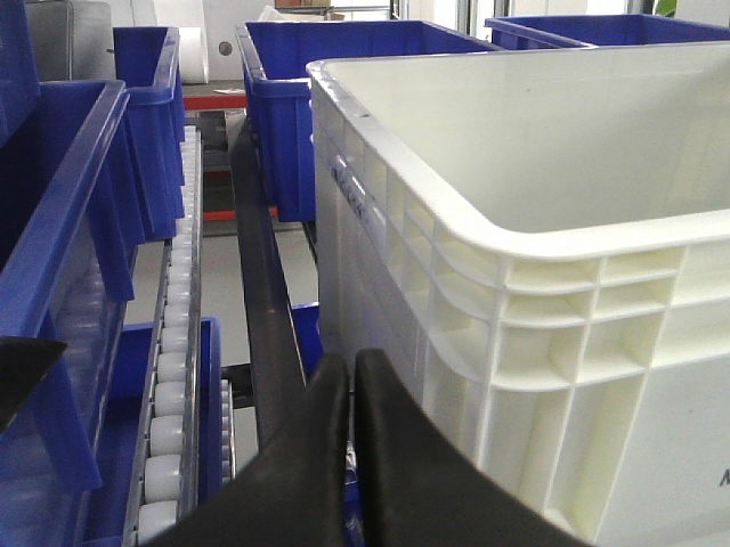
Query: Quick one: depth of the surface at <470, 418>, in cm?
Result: ~20cm
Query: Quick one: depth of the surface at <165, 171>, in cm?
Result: ~60cm
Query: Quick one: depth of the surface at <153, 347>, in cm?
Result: ~49cm
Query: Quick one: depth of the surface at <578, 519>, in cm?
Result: ~23cm
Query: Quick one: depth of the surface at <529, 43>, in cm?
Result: ~92cm
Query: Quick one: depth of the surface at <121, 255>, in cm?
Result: ~47cm
